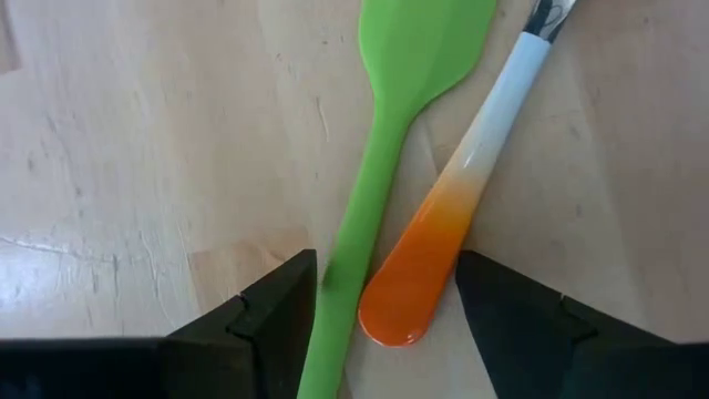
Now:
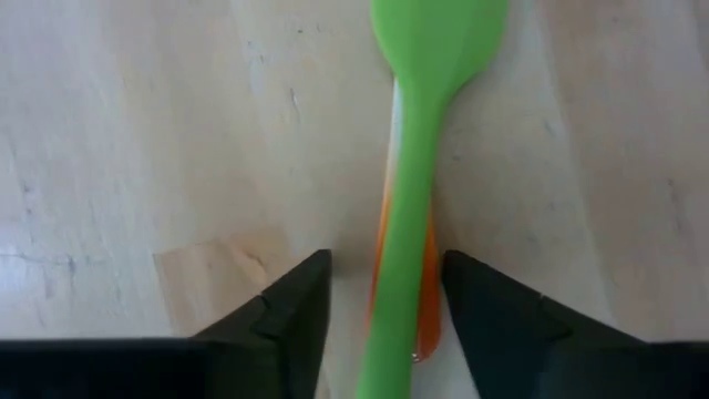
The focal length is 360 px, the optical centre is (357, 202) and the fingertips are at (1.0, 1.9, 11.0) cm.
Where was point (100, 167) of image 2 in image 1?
[143, 170]
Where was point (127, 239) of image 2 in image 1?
[165, 238]
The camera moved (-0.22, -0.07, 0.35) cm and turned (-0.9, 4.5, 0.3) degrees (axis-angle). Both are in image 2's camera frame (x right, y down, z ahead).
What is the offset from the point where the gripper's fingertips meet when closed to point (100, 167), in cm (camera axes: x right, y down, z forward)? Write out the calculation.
Same point in image 1: (143, 170)
Lens distortion: small
Without the rotation = (143, 170) rotated by (0.9, -4.5, -0.3) degrees = (102, 164)
Shift in y = 164 - 167 = -3 px, too small to triangulate
Depth by eye ~ 10.5 cm
Right of the camera = (x - centre x) * depth / focal length = (100 - 357) * 10.5 / 360 = -7.5 cm
Down from the camera = (y - centre y) * depth / focal length = (167 - 202) * 10.5 / 360 = -1.0 cm
Offset = (right, down, depth) - fingertips = (-7.5, -1.0, 10.5) - (1.0, 1.9, 11.0) = (-8.5, -2.9, -0.5) cm
Is that point where the fingertips would close? no
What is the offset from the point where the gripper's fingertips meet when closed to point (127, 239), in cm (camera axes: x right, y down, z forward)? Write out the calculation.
Same point in image 1: (165, 238)
Lens distortion: small
Without the rotation = (165, 238) rotated by (0.9, -4.5, -0.3) degrees = (128, 235)
Shift in y = 235 - 239 = -4 px, too small to triangulate
Depth by eye ~ 10.6 cm
Right of the camera = (x - centre x) * depth / focal length = (127 - 357) * 10.6 / 360 = -6.8 cm
Down from the camera = (y - centre y) * depth / focal length = (239 - 202) * 10.6 / 360 = 1.1 cm
Offset = (right, down, depth) - fingertips = (-6.8, 1.1, 10.6) - (1.0, 1.9, 11.0) = (-7.8, -0.8, -0.4) cm
Is that point where the fingertips would close? no
